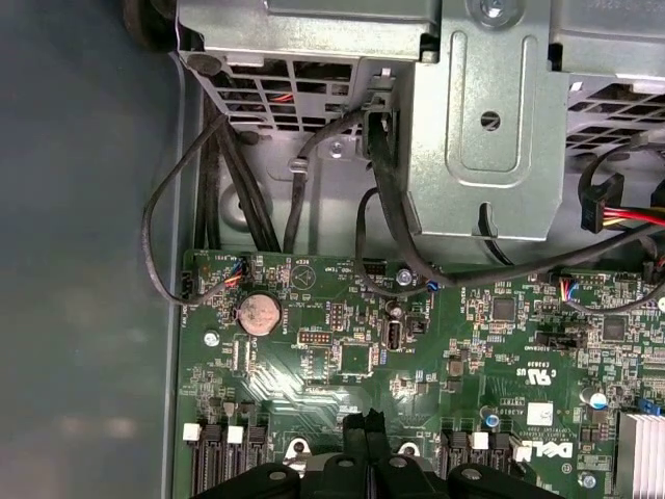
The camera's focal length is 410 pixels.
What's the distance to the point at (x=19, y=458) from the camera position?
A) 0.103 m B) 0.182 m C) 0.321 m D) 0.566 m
A)

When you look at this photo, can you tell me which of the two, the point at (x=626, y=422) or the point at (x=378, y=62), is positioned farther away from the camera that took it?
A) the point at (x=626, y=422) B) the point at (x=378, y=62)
A)

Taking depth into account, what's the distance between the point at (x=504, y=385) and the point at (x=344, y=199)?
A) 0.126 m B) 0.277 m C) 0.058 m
A)

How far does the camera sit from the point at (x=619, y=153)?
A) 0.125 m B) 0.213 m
B)

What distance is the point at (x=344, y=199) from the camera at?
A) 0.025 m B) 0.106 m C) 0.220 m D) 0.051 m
C)

